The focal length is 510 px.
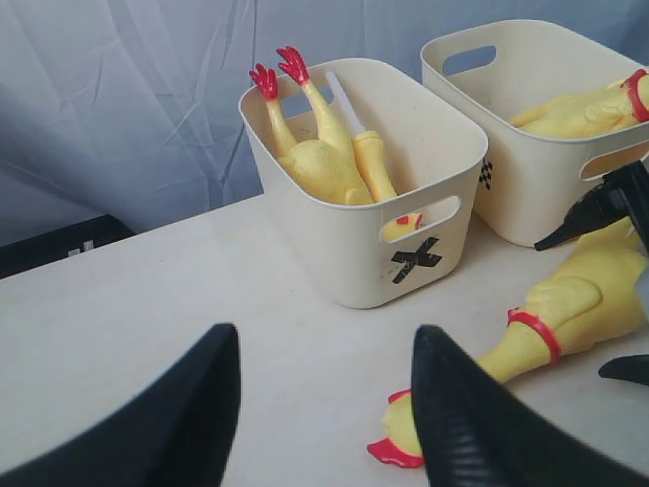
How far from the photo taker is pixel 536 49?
2.119ft

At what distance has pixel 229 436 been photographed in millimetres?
112

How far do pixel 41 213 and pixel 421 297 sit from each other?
25.28 inches

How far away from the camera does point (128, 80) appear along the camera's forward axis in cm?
66.5

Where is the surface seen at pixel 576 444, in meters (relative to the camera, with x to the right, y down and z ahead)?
(0.035, 0.028, 0.074)

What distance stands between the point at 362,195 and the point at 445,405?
17.34 inches

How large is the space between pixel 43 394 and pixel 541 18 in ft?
2.81

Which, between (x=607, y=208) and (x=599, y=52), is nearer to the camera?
(x=607, y=208)

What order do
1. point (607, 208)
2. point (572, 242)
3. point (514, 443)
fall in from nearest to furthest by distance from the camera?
1. point (514, 443)
2. point (607, 208)
3. point (572, 242)

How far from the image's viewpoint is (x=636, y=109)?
0.47 meters

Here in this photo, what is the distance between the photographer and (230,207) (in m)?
0.66

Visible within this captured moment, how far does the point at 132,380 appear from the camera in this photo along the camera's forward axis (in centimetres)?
48.3

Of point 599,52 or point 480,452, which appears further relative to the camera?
point 599,52

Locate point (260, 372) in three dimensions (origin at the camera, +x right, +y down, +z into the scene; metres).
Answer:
(-0.059, 0.117, 0.478)

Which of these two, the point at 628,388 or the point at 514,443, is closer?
the point at 514,443

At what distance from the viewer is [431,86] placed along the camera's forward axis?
1.867ft

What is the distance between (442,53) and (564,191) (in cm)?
24.1

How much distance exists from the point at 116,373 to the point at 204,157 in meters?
0.39

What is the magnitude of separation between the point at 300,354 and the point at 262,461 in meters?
0.10

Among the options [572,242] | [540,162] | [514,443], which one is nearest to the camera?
[514,443]

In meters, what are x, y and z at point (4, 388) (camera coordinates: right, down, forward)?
(-0.297, 0.134, 0.489)

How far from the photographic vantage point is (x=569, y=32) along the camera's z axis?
1.990ft

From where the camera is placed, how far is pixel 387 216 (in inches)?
16.41
